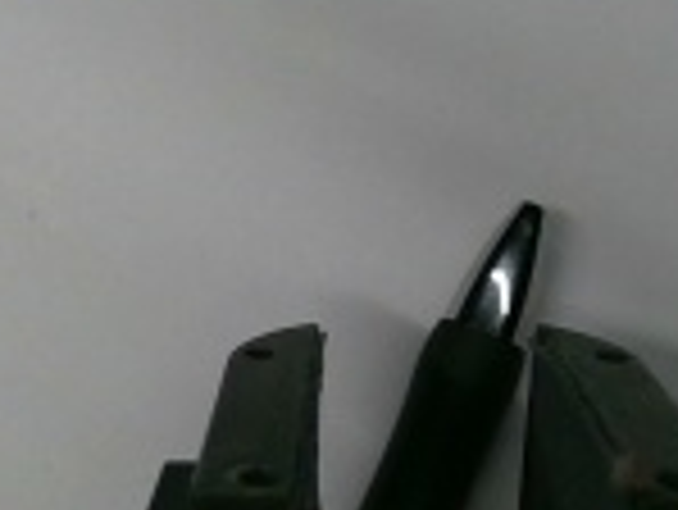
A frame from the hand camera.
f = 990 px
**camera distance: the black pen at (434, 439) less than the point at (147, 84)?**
Yep

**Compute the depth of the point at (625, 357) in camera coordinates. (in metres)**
0.090 m

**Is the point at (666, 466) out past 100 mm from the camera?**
Nope

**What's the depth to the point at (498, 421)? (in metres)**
0.113 m

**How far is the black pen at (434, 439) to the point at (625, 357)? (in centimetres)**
2.8 cm

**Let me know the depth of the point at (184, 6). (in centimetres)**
13.4 cm

